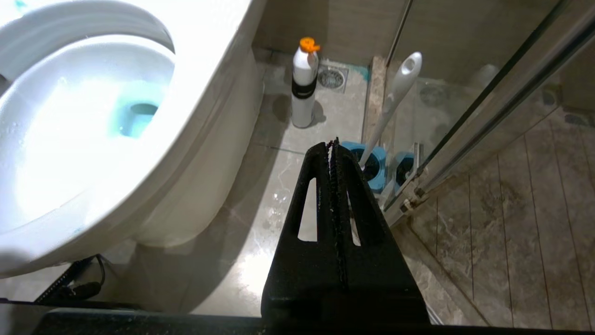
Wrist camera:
Judging by the image, how wide do you think the white bottle at pixel column 304, row 57 is, in cm? No need to be exact. Number only.

6

Tell me how far into the scene the white bottle at pixel column 304, row 57 sits, measured from the camera. Use cm. No need to be exact. Number only.

64

